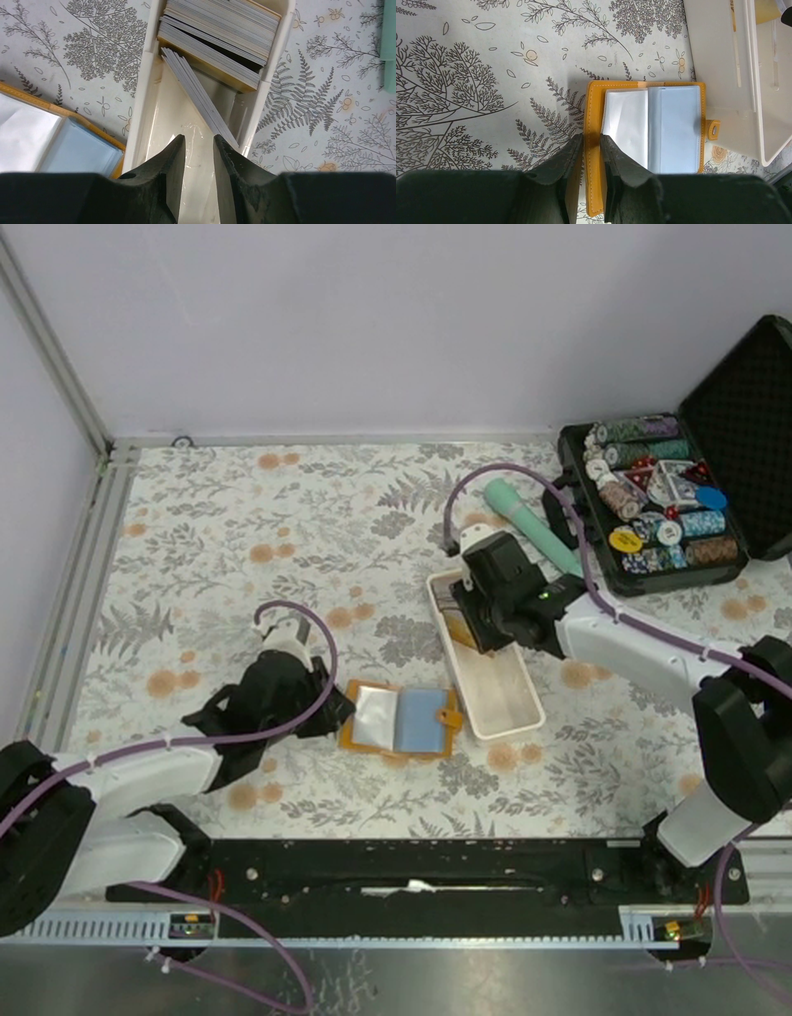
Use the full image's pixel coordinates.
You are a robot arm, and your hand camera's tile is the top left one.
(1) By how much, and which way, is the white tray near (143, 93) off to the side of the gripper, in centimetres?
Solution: About 4.1 centimetres left.
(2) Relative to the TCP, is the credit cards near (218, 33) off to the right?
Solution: Yep.
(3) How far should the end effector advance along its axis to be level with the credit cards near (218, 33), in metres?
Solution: Looks like 0.058 metres.
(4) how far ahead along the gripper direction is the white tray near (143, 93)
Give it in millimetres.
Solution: 25 millimetres from the fingertips.
